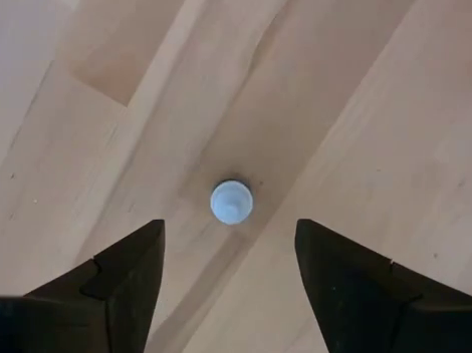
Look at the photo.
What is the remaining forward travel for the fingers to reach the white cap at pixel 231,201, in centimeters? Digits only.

4

